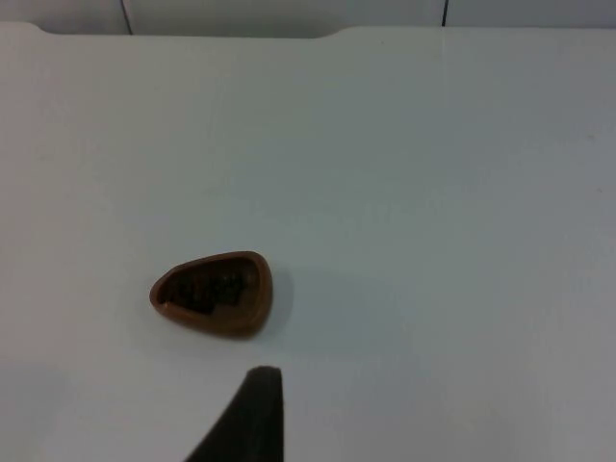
<question>Which has more distance from the camera: the table at (433, 192) or the beans at (207, 290)?</question>
<answer>table</answer>
<question>The surface at (260, 69) is how far from the camera? [meters] Digits only.</question>
<answer>0.681</answer>
<question>Does the surface at (545, 94) appear closer to the camera than the surface at (98, 15) in this picture? Reply YES or NO.</question>
<answer>YES</answer>
<question>What's the front-to-back distance from the surface at (338, 269) to the surface at (185, 54), relative to the camera? [meters] Digits only.</question>
<answer>0.219</answer>
